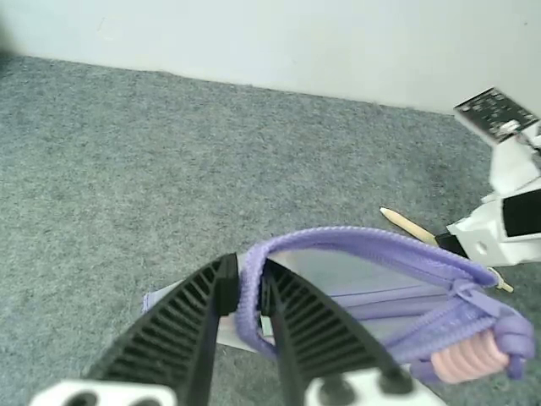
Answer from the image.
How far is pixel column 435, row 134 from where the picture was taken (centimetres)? The z-distance from the camera to pixel column 435, row 134 is 41 centimetres.
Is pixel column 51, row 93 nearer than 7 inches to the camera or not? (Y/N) N
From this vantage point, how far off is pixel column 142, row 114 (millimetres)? In this image, the depth of pixel column 142, row 114 is roughly 363 millimetres.
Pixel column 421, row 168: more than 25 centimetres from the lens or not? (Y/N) Y
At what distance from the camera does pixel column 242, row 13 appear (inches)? The depth of pixel column 242, row 13 is 16 inches.
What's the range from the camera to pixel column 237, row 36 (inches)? The range from the camera to pixel column 237, row 36 is 17 inches.
